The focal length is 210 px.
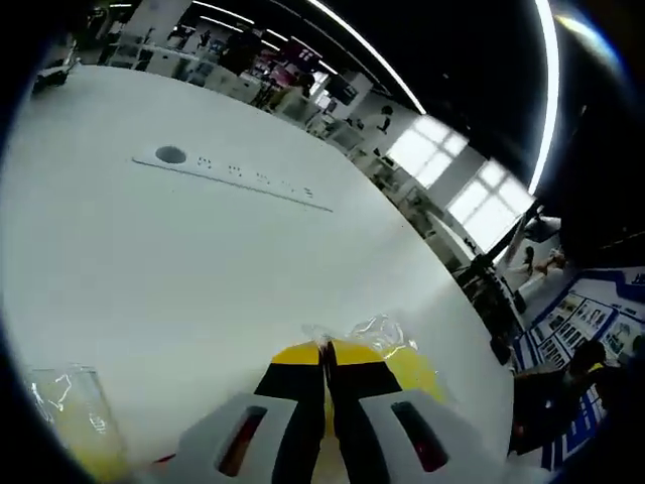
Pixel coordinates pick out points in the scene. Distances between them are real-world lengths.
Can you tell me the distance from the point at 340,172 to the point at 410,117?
19.279 feet

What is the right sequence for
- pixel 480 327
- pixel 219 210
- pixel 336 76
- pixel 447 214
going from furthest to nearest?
pixel 447 214 > pixel 336 76 > pixel 480 327 > pixel 219 210

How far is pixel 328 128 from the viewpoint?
2634 mm

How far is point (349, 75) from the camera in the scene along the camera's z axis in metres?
4.99

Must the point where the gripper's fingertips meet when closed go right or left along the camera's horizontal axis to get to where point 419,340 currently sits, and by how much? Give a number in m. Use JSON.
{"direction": "right", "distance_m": 0.118}

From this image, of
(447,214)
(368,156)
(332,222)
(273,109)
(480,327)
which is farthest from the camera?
(447,214)

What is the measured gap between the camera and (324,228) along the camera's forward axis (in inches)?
11.14

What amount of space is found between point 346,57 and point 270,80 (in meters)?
3.91

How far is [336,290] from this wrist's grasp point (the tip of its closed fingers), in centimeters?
8.1

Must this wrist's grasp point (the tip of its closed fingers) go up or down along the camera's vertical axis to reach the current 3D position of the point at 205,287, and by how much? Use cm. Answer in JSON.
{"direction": "up", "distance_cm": 2.0}

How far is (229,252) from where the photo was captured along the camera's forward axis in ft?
0.52

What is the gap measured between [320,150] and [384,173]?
4211 mm

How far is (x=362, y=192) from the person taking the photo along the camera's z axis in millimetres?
587

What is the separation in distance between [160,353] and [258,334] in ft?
0.21

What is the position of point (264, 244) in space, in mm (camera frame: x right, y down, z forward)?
(-57, 2, 190)

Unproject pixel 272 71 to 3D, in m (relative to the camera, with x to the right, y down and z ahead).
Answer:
(-0.768, -2.440, 2.263)

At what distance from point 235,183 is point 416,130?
5972 millimetres

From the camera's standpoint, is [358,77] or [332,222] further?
[358,77]

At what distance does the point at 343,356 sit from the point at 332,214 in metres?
0.27

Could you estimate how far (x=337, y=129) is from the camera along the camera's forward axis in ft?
8.14

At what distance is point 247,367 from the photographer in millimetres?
102

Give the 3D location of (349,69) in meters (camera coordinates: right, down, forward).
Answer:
(0.701, -5.316, 4.971)

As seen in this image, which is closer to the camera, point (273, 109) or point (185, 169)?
point (185, 169)

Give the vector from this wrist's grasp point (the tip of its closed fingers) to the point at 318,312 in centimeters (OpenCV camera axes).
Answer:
(-0.4, 0.7, 4.6)

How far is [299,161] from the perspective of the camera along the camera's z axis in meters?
0.44

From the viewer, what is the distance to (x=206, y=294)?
0.391 feet

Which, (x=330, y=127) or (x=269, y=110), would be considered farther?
(x=330, y=127)
